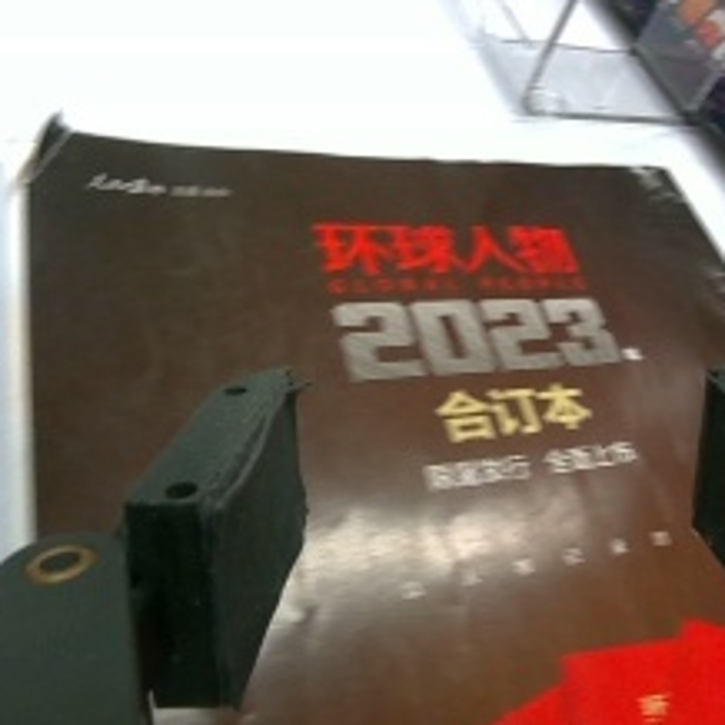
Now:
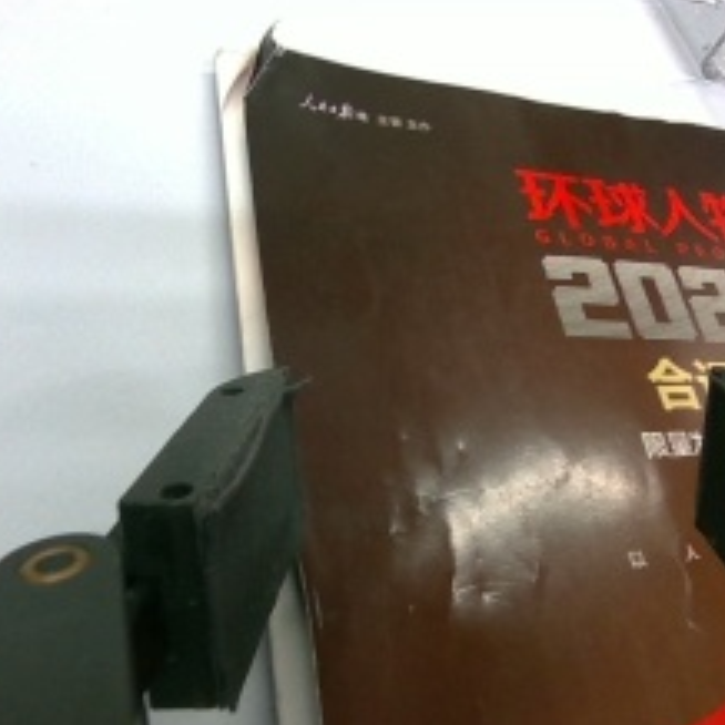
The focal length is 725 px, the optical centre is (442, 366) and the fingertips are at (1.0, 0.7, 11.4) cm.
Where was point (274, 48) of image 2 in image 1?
[62, 133]
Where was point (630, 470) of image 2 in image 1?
[411, 503]
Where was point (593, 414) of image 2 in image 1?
[377, 452]
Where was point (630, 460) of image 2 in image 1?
[413, 494]
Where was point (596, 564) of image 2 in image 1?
[369, 597]
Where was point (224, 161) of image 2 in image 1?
[4, 246]
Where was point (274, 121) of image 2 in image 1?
[59, 203]
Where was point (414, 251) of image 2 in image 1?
[200, 313]
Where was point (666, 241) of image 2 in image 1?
[470, 277]
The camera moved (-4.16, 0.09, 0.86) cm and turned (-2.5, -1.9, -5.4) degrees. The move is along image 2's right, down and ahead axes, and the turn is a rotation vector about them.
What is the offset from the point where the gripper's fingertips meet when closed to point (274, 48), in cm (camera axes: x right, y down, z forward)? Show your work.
Match in image 1: (62, 133)
Lens distortion: small
With the camera's turn undone = (62, 133) rotated by (2.5, 1.9, 5.4) degrees = (111, 68)
Shift in x = 111 - 274 = -163 px
Pixels from centre = 111 - 442 = -331 px
Depth = (focal length * move right - pixels from centre * move ahead) / shift = (725 * (-4.16) - (-331) * 0.86) / (-163) = (-3016 - (-284.66)) / (-163) = -2731.34 / (-163) = 16.8 cm
Right of the camera = (x - centre x) * depth / focal length = (274 - 442) * 16.8 / 725 = -3.9 cm
Down from the camera = (y - centre y) * depth / focal length = (48 - 366) * 16.8 / 725 = -7.4 cm
Offset = (right, down, depth) - fingertips = (-3.9, -7.4, 16.8) - (1.0, 0.7, 11.4) = (-4.9, -8.1, 5.4) cm
If I closed now, would that point be between the fingertips? no
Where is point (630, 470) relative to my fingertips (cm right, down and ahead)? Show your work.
Match in image 1: (411, 503)
Lens distortion: small
With the camera's turn undone = (411, 503) rotated by (2.5, 1.9, 5.4) degrees = (424, 468)
Shift in x = 424 - 630 = -206 px
Pixels from centre = 424 - 442 = -18 px
Depth = (focal length * move right - pixels from centre * move ahead) / shift = (725 * (-4.16) - (-18) * 0.86) / (-206) = (-3016 - (-15.48)) / (-206) = -3000.52 / (-206) = 14.6 cm
Right of the camera = (x - centre x) * depth / focal length = (630 - 442) * 14.6 / 725 = 3.8 cm
Down from the camera = (y - centre y) * depth / focal length = (470 - 366) * 14.6 / 725 = 2.1 cm
Offset = (right, down, depth) - fingertips = (3.8, 2.1, 14.6) - (1.0, 0.7, 11.4) = (2.8, 1.4, 3.2) cm
If I closed now, would that point be between the fingertips? no
